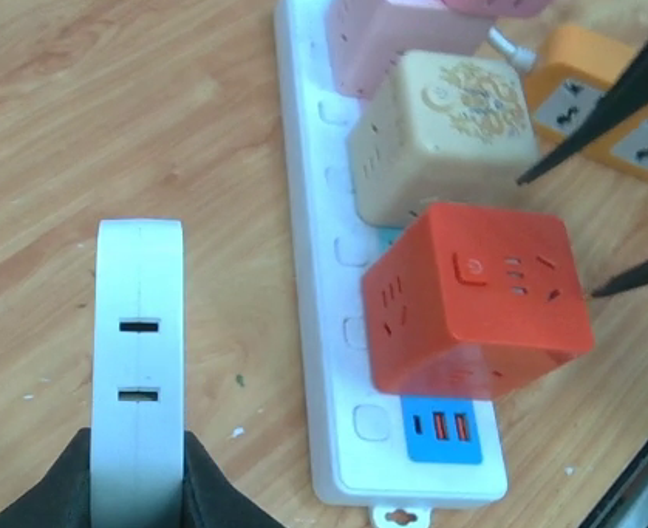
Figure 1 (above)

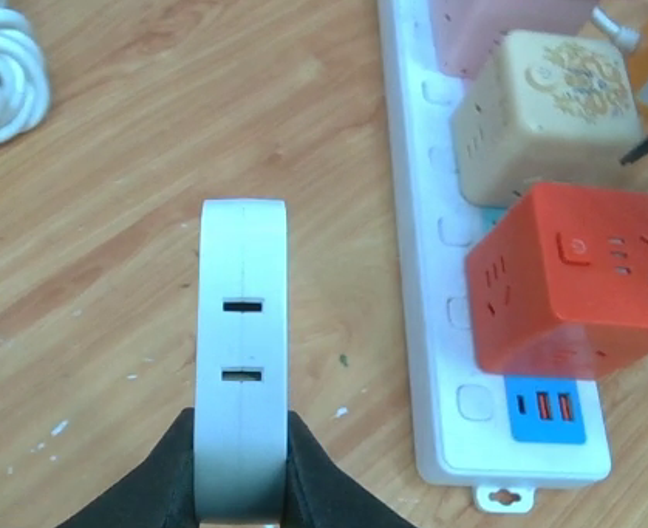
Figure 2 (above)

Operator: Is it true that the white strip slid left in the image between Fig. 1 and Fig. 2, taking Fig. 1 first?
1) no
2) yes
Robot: 1
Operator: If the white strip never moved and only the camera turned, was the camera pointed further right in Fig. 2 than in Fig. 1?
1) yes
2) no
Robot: 2
